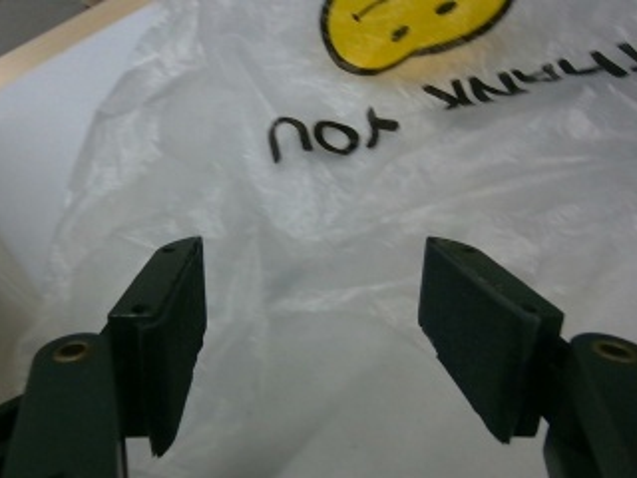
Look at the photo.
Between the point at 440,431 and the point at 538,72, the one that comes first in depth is the point at 440,431.
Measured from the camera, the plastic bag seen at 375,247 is 20 cm away.
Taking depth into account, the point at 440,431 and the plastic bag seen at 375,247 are 8 cm apart.
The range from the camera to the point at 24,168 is 26 cm.
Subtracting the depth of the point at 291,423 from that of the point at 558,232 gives 4 cm.
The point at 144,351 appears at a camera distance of 7 cm.
